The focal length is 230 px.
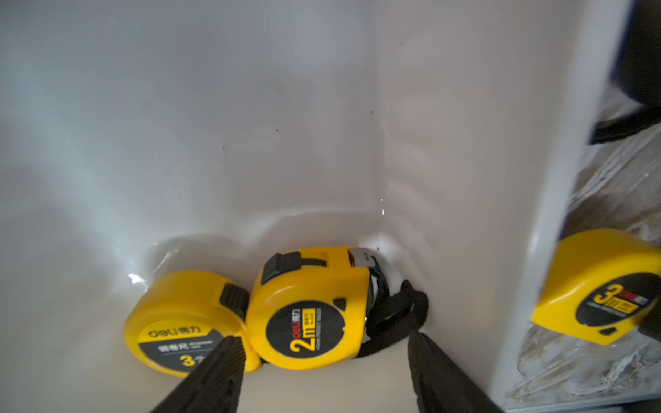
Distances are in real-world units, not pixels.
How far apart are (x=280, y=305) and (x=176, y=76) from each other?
0.090m

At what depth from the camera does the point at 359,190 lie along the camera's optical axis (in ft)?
0.346

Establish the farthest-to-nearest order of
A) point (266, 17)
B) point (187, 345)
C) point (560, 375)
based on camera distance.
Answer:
point (560, 375) > point (187, 345) > point (266, 17)

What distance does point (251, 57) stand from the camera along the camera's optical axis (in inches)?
3.26

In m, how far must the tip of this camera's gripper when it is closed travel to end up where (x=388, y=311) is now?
0.031

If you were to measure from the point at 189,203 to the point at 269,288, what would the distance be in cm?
5.1

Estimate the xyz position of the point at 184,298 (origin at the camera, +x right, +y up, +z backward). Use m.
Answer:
(-0.061, -0.034, -0.100)

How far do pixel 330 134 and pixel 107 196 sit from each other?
10.0 centimetres

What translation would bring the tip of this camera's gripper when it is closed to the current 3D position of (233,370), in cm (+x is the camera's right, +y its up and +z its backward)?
(-3.4, -0.2, 1.2)

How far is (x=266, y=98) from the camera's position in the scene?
0.290 ft

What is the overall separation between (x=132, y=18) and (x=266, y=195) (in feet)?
0.231

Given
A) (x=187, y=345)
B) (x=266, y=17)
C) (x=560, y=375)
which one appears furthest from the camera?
(x=560, y=375)

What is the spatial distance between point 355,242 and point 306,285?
1.36 inches

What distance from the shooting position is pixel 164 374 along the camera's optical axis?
12.0 cm

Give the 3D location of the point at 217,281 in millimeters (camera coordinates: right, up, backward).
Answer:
(-51, -29, -109)

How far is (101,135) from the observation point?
0.298 feet

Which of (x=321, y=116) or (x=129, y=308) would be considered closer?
(x=321, y=116)

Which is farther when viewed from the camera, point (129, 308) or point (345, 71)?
point (129, 308)

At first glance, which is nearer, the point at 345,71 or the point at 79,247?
the point at 345,71

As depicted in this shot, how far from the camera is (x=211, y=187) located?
0.333 feet

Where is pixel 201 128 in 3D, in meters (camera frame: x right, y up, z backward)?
(-0.050, 0.032, -0.092)

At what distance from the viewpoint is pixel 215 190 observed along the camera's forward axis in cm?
10.2

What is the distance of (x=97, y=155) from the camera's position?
0.094 m

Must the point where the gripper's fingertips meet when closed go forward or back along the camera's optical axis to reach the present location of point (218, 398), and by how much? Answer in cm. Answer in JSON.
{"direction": "back", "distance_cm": 2.1}

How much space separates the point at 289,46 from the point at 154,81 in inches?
1.99

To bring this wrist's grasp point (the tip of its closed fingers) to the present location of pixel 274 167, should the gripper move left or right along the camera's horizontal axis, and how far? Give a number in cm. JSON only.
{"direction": "left", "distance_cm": 2.2}

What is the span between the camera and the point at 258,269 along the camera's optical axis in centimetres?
12.1
